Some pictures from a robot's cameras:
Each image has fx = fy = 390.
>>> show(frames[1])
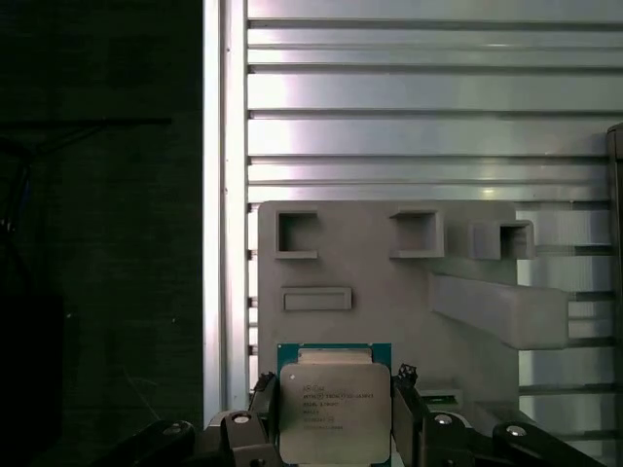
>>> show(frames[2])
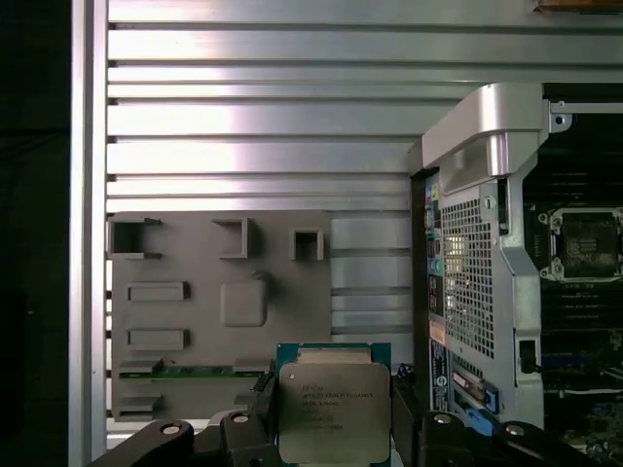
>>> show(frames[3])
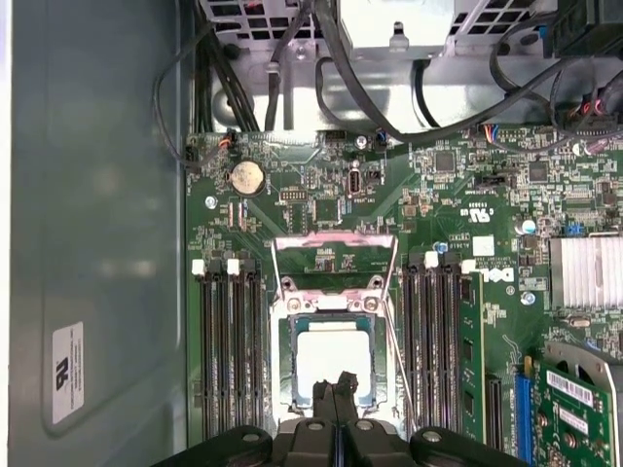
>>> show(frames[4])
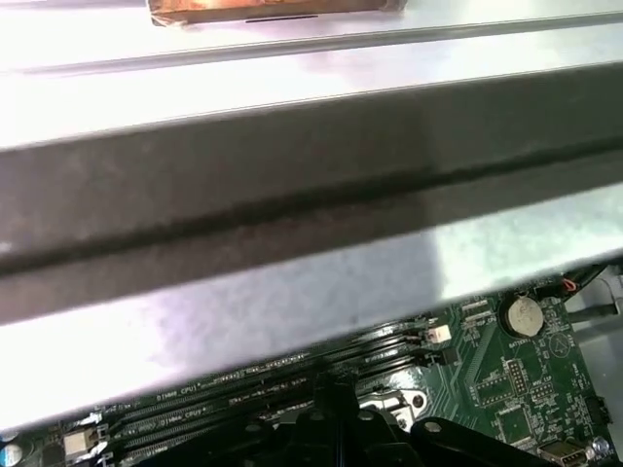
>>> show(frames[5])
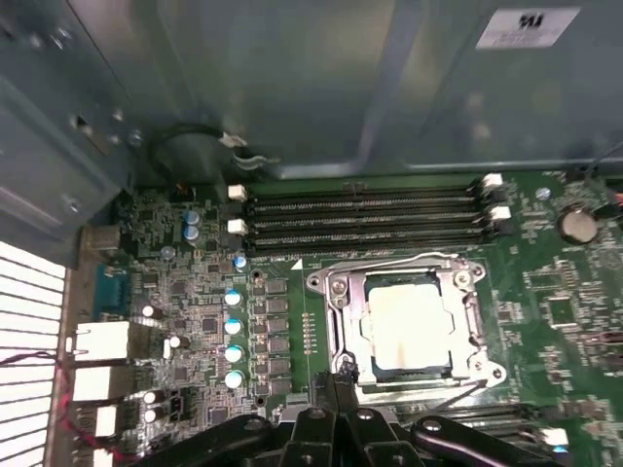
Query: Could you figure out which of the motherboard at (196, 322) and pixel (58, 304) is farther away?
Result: motherboard at (196, 322)
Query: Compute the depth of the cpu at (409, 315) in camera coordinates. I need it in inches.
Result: 8.2
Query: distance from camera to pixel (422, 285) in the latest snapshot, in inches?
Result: 8.4
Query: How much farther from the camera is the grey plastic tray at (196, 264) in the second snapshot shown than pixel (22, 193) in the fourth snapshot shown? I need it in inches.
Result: 14.2
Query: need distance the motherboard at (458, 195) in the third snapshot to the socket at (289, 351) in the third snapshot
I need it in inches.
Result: 5.7
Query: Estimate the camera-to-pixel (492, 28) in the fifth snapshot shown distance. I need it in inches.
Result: 5.4
